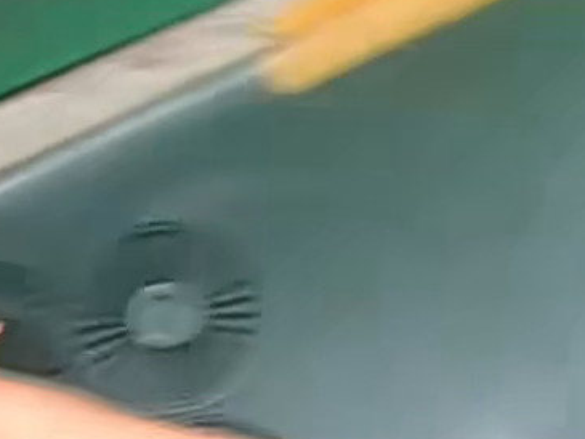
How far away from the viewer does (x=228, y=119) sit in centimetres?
54.0

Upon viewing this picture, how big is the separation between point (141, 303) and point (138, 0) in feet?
0.872

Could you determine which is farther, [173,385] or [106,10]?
[106,10]

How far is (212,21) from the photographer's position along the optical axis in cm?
56.1

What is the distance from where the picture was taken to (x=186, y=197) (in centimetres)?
52.3

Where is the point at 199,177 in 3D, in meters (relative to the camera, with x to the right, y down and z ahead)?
(-0.044, -0.020, 0.527)

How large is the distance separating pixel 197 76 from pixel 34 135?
84 mm

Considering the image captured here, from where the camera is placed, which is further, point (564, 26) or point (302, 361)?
point (564, 26)

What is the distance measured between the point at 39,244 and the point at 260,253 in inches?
4.13

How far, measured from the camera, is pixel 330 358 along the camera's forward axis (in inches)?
20.95

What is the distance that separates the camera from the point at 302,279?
0.538 m

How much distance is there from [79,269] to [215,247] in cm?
6.5

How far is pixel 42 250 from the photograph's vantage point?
49.3 centimetres

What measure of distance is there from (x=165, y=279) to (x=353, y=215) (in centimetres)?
10.5

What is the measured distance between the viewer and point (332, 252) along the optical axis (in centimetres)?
54.7

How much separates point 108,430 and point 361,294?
0.188m

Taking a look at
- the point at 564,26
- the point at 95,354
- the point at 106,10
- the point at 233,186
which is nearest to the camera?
the point at 95,354

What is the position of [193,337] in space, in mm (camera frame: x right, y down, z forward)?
(-44, 53, 504)

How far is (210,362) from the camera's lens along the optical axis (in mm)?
506

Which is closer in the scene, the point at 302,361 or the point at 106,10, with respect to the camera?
the point at 302,361

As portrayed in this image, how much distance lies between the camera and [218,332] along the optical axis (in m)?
0.511

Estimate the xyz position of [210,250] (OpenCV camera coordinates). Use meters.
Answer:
(-0.038, 0.015, 0.522)

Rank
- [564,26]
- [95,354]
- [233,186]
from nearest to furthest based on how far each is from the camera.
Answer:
[95,354] < [233,186] < [564,26]
